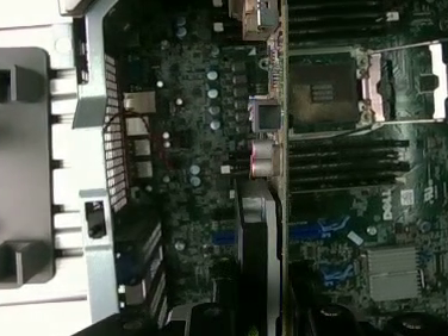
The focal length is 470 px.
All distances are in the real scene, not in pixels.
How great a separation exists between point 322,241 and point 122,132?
0.624 ft

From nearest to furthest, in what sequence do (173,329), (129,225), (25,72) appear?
(173,329)
(129,225)
(25,72)

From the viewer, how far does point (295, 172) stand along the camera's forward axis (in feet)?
1.30

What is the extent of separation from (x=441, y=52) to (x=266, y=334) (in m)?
0.28

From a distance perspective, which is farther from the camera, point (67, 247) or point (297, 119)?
point (67, 247)

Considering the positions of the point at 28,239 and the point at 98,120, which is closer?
the point at 98,120

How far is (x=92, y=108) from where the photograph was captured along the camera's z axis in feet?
0.84

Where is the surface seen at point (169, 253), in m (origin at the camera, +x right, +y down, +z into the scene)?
(-0.046, 0.072, 0.407)

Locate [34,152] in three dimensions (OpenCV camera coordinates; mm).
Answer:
(-166, -13, 414)

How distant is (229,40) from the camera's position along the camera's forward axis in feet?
1.27

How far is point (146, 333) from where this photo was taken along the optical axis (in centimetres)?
10.0

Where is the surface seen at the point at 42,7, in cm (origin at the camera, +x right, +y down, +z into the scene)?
(-16.0, -14.1, 40.7)

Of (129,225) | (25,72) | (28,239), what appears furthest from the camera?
(28,239)

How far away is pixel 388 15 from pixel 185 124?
0.19 m

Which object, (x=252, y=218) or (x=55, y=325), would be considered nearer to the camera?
(x=252, y=218)

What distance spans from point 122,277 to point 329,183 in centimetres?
19.2

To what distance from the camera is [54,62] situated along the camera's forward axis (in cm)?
41.1

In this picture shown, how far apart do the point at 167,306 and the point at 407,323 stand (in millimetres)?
319

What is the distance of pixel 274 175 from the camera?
0.15 m

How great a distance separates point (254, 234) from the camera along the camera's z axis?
0.14m

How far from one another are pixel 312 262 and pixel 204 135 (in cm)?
14.3

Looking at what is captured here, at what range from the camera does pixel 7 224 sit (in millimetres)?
420

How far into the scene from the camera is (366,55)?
1.266 feet
